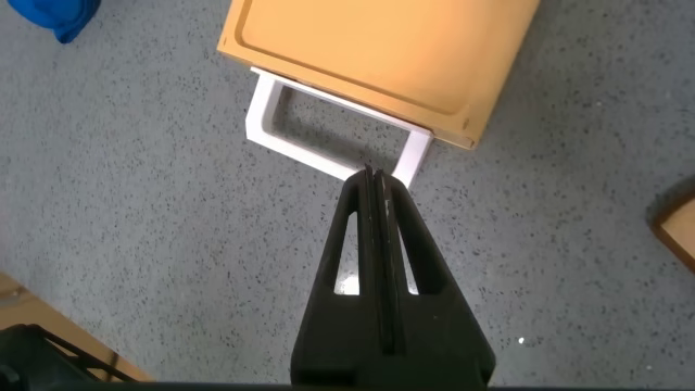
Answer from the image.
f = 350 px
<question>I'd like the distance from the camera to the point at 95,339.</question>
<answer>0.473 m</answer>
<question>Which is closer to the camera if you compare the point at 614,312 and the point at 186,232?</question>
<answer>The point at 614,312</answer>
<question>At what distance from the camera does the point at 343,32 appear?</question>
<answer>0.231 m</answer>
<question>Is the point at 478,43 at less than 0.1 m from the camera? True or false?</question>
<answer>False</answer>
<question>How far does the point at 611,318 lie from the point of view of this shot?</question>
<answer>0.253 m</answer>
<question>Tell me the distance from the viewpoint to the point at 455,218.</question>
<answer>0.284 m</answer>
